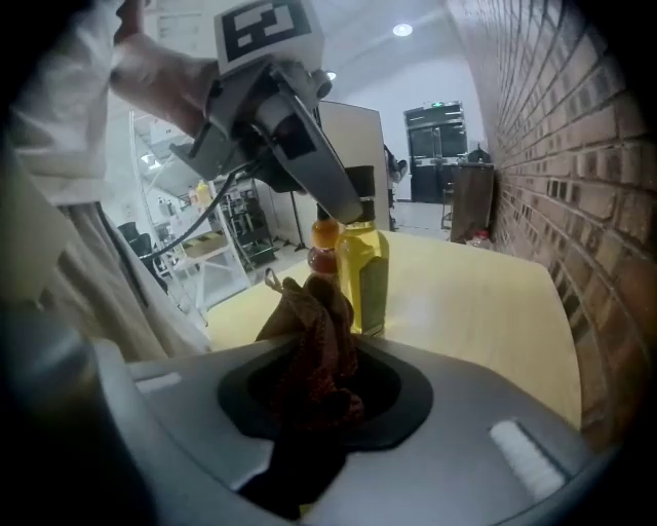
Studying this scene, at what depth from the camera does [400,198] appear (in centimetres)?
439.4

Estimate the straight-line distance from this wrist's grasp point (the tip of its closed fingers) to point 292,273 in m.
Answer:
0.297

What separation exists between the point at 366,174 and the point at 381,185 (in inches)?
80.76

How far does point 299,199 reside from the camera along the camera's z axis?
2.068 meters

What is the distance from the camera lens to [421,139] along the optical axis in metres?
3.634

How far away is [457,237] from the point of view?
1.443m

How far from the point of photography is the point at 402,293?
0.874 feet

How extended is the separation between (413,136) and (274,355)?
5913 mm

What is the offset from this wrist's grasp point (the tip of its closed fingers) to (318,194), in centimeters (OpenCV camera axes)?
(-0.1, -9.8, 0.1)

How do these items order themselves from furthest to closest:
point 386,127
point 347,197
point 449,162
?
1. point 386,127
2. point 449,162
3. point 347,197

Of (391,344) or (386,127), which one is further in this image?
(386,127)

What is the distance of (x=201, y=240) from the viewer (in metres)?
1.124

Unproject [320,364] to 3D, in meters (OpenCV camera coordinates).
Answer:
(-0.004, 0.054, 0.069)

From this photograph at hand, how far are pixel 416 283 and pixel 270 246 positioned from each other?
92.26 inches

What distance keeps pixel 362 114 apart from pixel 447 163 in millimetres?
3771

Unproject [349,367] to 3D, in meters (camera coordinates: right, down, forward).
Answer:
(0.010, 0.057, 0.070)

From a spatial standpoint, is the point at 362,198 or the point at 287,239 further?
the point at 287,239

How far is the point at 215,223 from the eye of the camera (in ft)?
3.806

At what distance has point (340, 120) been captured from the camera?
1324 mm

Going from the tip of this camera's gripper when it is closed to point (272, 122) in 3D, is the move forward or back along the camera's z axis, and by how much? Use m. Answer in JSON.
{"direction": "back", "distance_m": 0.034}

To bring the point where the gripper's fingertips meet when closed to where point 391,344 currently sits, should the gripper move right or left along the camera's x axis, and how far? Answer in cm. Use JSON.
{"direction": "right", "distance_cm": 4.2}

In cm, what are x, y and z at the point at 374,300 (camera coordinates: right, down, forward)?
(4.9, 4.8, 16.4)

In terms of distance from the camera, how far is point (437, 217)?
3.042 m

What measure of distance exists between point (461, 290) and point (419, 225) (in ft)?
9.920

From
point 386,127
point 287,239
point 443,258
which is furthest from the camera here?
point 386,127

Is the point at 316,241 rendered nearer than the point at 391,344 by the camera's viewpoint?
No

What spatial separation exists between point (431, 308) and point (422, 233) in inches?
103.87
